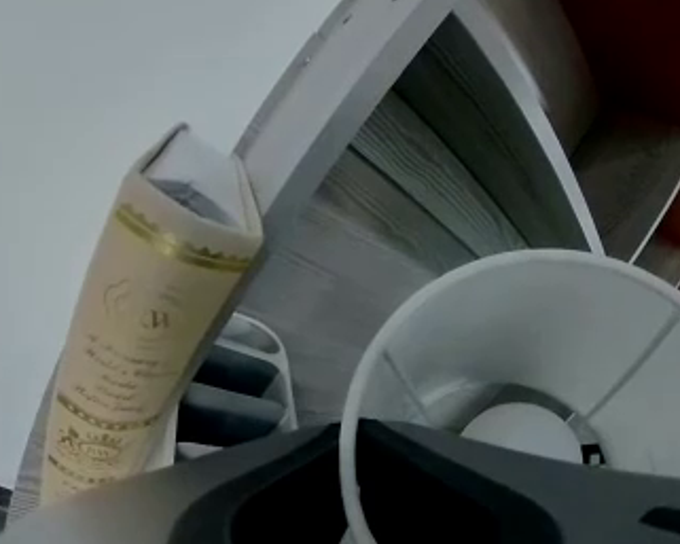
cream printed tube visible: 1
